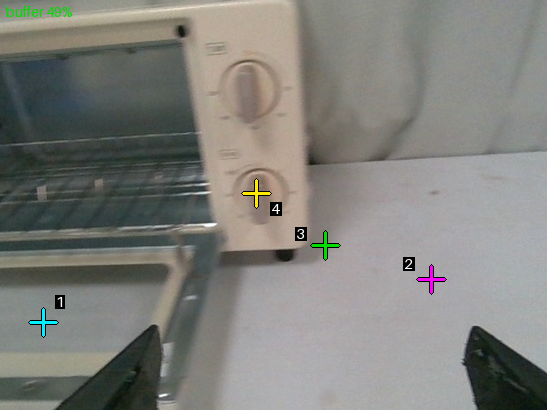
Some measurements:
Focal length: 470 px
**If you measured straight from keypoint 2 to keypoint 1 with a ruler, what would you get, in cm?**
29.9 cm

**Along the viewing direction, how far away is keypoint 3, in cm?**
40.9 cm

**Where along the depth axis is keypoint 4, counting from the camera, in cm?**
32.1 cm

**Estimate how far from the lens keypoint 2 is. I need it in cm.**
36.2 cm

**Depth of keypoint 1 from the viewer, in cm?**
34.1 cm

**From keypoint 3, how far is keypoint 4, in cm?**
11.4 cm

